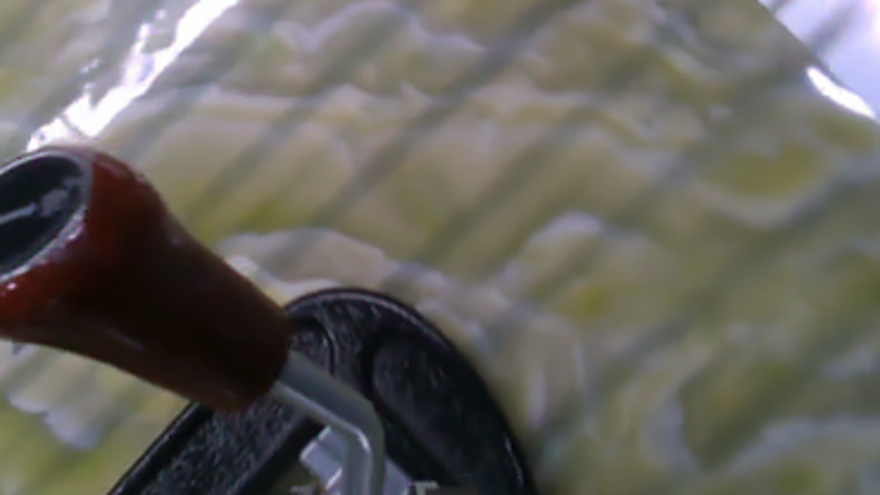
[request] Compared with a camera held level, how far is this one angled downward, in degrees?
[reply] ~78 deg.
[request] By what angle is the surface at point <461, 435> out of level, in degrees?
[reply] ~4 deg.
